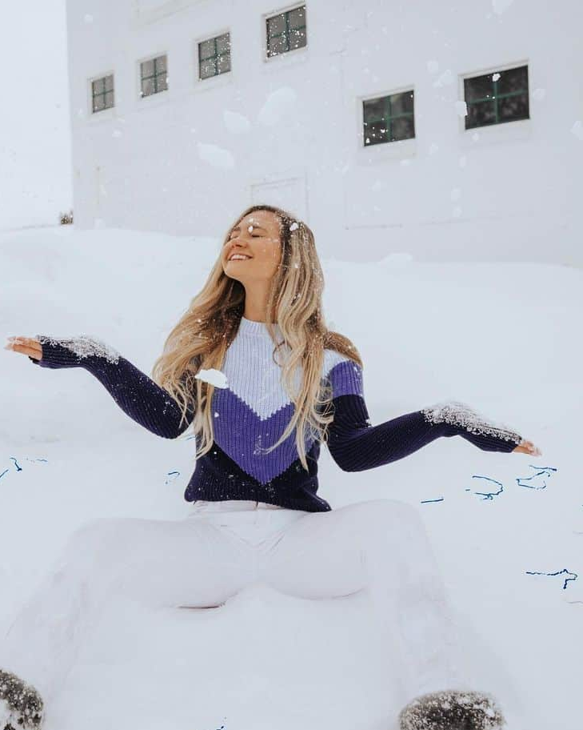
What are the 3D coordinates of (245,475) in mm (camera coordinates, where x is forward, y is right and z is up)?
(2109, -140, -333)

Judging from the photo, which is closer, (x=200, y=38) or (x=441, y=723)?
(x=441, y=723)

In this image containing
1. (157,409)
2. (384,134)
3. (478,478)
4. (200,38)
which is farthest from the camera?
(200,38)

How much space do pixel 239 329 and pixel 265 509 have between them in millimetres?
622

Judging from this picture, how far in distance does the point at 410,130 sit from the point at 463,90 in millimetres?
823

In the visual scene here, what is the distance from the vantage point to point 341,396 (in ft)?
7.15

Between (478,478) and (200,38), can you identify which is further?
(200,38)

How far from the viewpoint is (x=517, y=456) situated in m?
3.26

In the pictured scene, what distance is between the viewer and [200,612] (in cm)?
203

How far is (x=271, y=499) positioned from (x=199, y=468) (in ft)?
0.86

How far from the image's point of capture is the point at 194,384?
2.20m

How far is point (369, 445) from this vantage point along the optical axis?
2.10 m

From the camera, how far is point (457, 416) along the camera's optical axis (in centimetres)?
198

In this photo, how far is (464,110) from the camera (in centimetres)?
955

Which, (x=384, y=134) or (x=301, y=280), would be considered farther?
(x=384, y=134)

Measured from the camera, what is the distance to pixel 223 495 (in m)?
2.09

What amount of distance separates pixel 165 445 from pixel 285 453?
1514 mm

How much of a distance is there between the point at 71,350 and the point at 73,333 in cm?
222

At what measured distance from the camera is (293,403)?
2123 mm

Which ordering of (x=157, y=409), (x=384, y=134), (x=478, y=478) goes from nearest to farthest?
1. (x=157, y=409)
2. (x=478, y=478)
3. (x=384, y=134)

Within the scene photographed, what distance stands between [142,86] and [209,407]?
12.5m

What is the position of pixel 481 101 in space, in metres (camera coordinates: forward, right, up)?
(9.42, 2.39, 3.32)

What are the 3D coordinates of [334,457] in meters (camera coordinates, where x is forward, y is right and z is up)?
(2.20, 0.13, -0.29)
